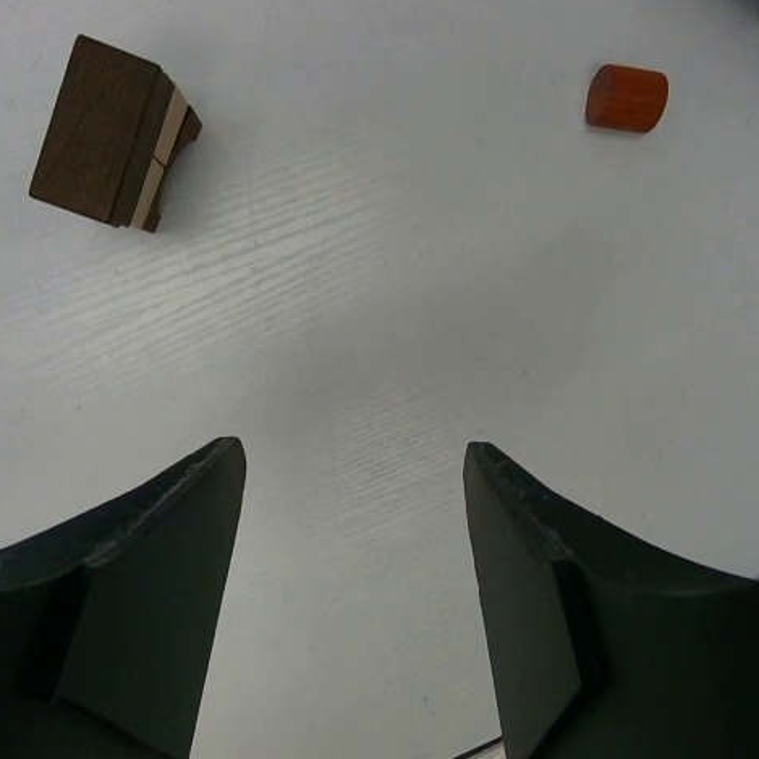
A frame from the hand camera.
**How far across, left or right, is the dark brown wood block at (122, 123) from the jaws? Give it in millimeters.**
86 left

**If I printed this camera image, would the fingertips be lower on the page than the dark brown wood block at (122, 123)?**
yes

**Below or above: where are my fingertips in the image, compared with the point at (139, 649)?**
above

